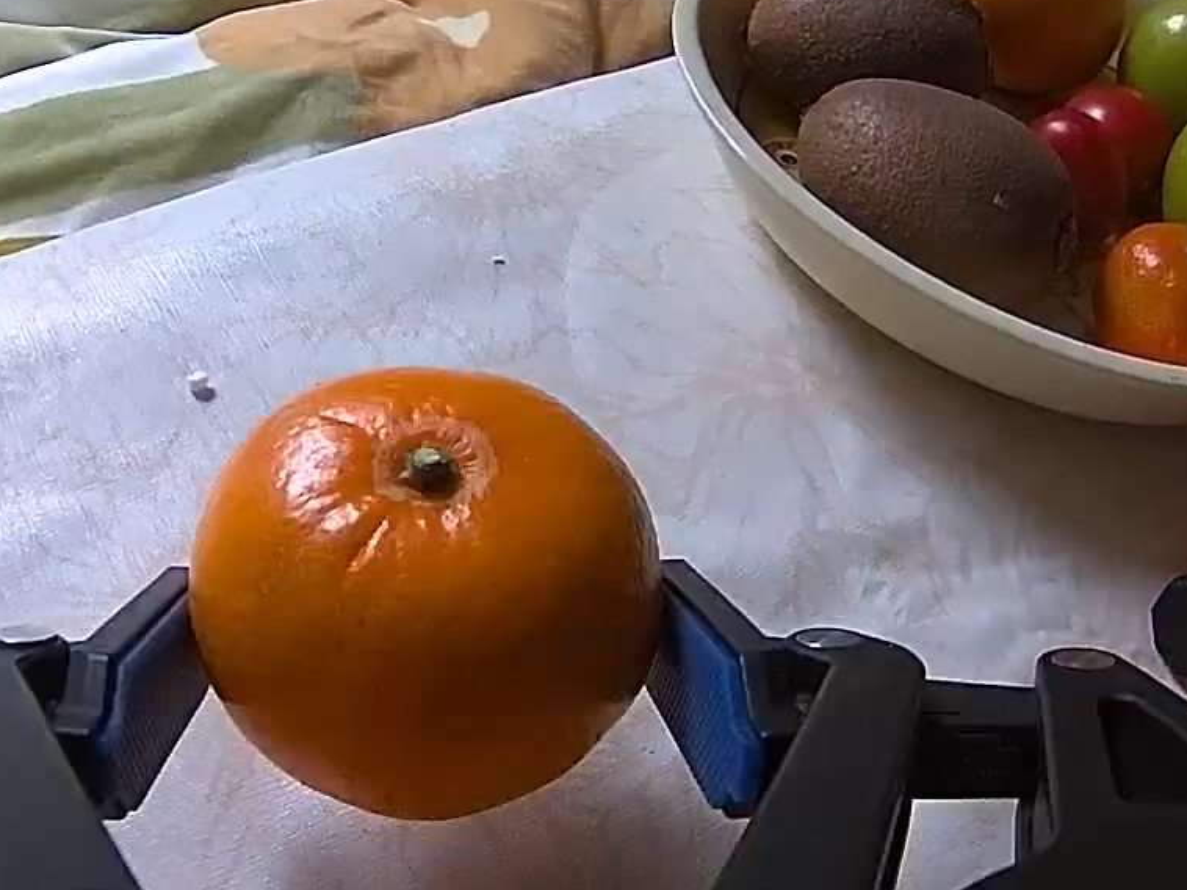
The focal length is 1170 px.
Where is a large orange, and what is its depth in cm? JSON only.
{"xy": [425, 555], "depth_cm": 11.5}
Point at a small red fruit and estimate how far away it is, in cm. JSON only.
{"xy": [1137, 132], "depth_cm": 24.3}
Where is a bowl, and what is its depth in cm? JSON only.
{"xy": [929, 315], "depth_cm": 20.0}
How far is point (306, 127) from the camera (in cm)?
56.2
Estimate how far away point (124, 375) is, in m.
0.222
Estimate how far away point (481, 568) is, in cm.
11.5
